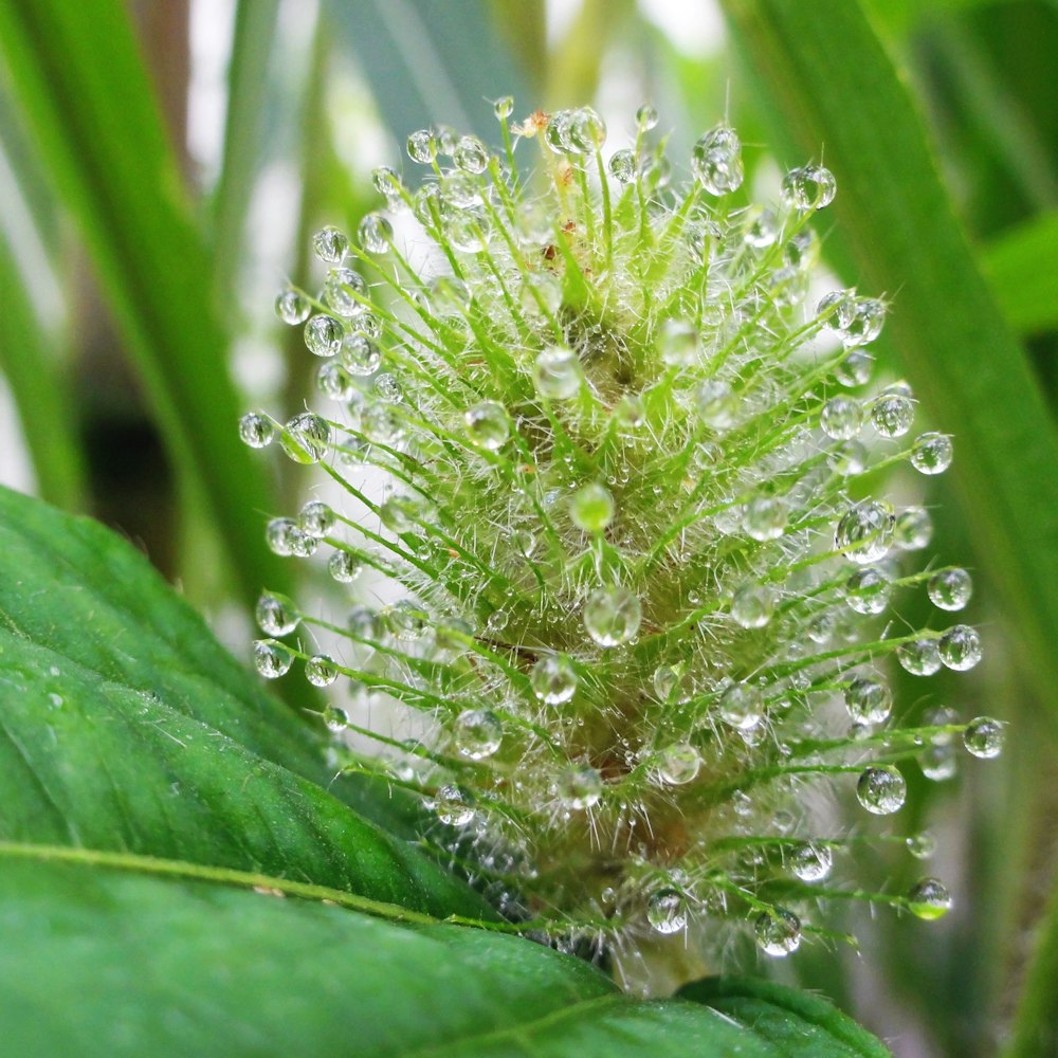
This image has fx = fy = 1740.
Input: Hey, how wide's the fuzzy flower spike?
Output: Roughly 0.7 inches.
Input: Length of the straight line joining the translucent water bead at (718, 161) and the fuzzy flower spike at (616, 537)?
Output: Straight line: 0.4 inches.
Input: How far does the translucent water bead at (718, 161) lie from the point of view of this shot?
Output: The camera is 1.6 inches from the translucent water bead at (718, 161).
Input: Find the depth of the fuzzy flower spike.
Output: It's 1.7 inches away.
